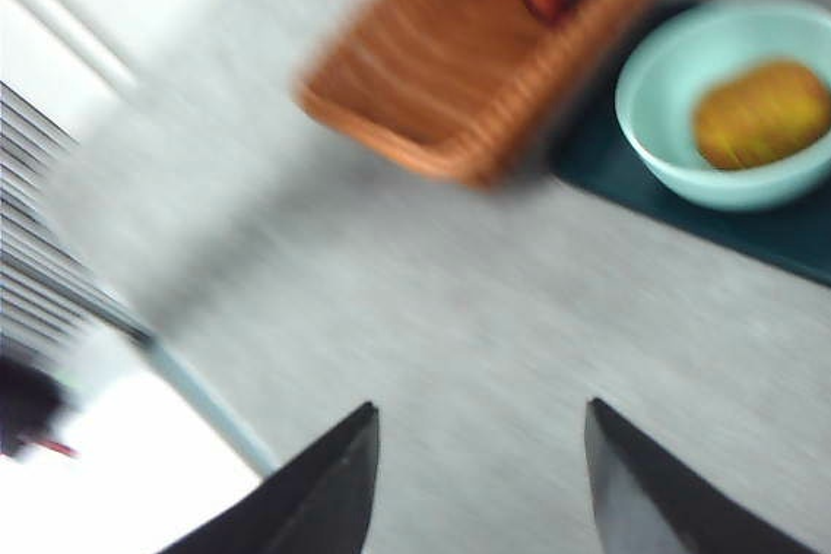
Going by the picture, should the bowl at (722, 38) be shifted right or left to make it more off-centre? right
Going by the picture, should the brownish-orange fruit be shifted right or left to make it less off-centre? left
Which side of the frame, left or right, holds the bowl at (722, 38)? right
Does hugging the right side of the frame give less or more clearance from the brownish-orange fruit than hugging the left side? less
